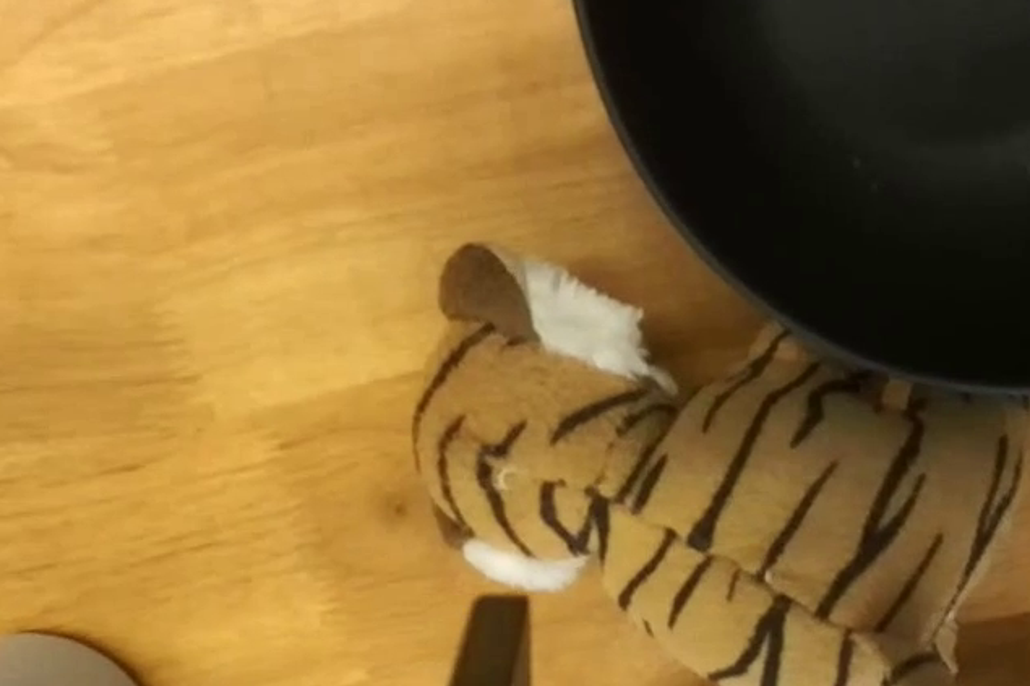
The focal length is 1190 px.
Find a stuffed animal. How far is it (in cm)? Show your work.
Location: (797, 505)
Edge pixels: (412, 425), (976, 585)
Span in pixels = sqrt((976 - 412)**2 + (585 - 425)**2) = 586 px
Real span ~ 11.7 cm
Distance from the camera = focal length * real span / span in pixels = 1190 * 11.7 / 586 = 23.8 cm
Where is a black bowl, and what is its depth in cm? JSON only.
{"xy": [1008, 164], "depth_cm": 26.5}
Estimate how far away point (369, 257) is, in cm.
27.7
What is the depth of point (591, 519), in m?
0.239
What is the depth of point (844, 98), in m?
0.261
